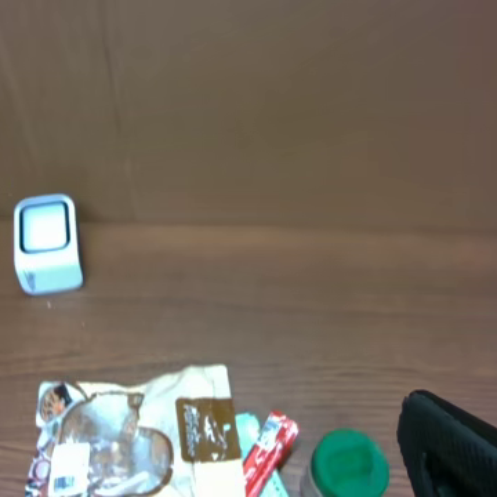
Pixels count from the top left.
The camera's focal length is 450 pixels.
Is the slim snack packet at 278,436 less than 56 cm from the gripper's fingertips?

yes

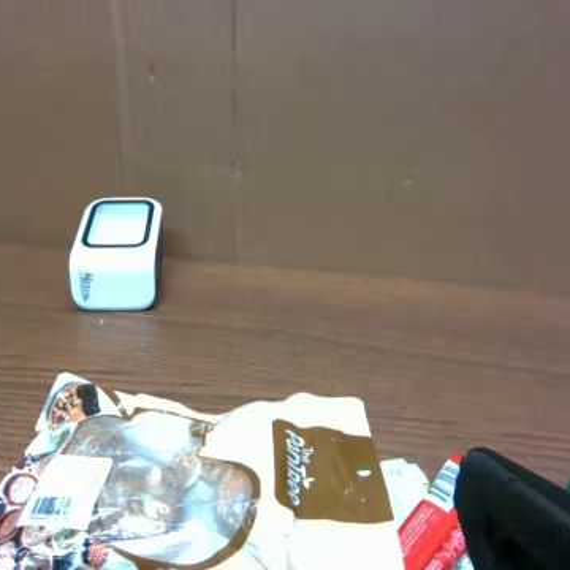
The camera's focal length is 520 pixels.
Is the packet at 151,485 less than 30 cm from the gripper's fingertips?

yes

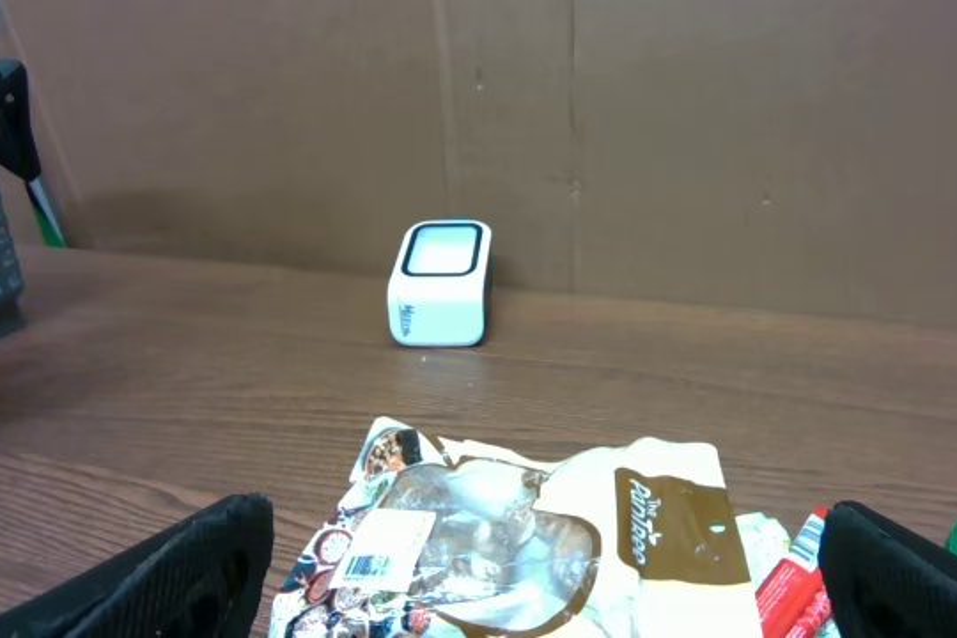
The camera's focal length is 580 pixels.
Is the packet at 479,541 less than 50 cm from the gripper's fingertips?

yes

